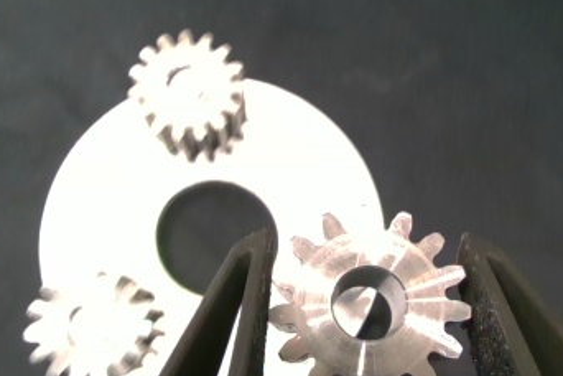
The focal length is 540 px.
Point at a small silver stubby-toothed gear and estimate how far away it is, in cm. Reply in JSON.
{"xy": [185, 91], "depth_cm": 19.8}
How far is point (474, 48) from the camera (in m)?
0.249
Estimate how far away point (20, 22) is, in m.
0.226
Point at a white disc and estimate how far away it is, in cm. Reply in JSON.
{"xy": [295, 162], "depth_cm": 22.8}
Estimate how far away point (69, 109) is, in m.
0.224
